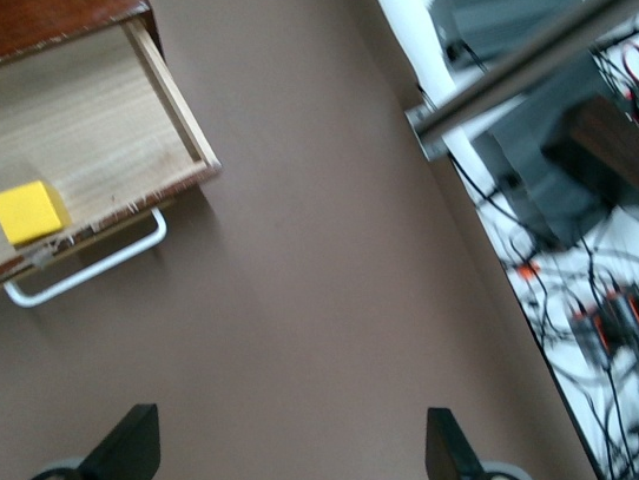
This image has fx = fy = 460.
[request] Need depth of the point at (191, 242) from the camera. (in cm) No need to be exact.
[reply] about 64 centimetres
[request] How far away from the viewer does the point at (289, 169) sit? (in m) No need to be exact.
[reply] about 0.67 metres
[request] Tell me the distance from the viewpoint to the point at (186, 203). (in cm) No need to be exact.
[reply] about 64 centimetres
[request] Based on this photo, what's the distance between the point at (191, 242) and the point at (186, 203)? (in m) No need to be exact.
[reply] about 0.05 metres
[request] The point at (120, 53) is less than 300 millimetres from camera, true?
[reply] no
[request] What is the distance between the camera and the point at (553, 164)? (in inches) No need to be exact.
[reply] about 26 inches
